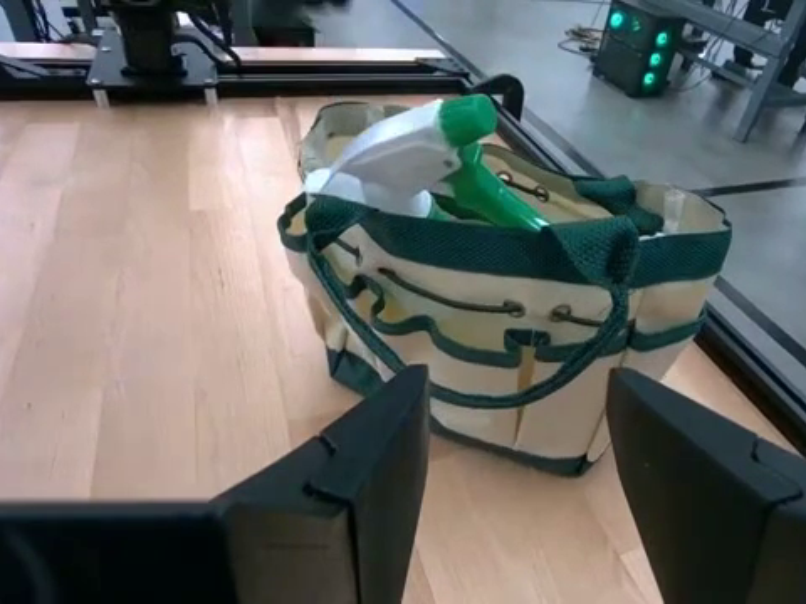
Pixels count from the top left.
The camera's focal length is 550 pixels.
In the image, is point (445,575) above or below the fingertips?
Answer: In the image, point (445,575) is below the fingertips.
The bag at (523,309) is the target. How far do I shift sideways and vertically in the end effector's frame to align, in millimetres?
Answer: Go 10 mm right and 32 mm down.
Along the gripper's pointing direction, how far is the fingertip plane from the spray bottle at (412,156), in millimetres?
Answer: 142 mm from the fingertips.
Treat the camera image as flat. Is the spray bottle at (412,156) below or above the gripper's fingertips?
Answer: In the camera image, the spray bottle at (412,156) is above the gripper's fingertips.
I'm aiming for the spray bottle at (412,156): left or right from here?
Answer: Left, that's it.
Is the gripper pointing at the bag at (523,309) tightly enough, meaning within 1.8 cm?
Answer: Nope
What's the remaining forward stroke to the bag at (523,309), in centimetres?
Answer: Estimated 13.1 cm.
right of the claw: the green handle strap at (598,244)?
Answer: Yep
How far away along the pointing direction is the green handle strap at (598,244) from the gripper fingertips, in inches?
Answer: About 4.7 in, forward only.
